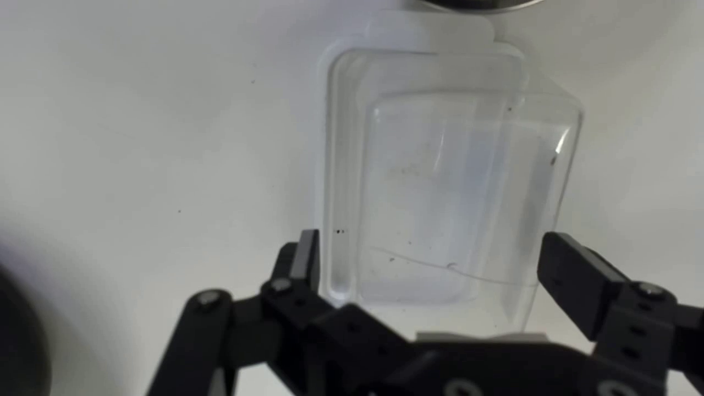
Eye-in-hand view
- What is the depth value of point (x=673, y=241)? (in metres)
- 0.247 m.
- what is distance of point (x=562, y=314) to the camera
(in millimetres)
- 275 mm.
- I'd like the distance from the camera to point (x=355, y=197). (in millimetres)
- 241 mm.
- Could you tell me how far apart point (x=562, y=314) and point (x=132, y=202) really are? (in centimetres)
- 29.1 cm.
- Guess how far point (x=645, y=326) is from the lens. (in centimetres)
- 9.3 cm.
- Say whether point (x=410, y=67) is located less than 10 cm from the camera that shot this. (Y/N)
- N.
